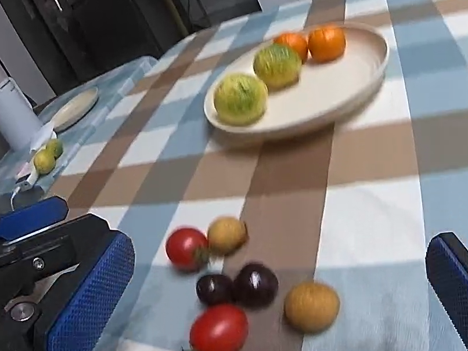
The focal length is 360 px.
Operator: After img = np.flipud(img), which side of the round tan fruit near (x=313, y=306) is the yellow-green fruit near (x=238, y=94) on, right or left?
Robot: Left
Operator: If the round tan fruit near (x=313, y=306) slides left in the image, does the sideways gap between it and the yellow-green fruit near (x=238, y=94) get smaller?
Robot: Yes
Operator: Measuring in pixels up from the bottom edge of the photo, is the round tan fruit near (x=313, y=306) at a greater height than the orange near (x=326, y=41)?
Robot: No
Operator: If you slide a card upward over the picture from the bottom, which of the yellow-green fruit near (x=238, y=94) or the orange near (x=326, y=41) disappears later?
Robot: The orange
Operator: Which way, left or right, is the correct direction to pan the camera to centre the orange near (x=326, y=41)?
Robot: Right
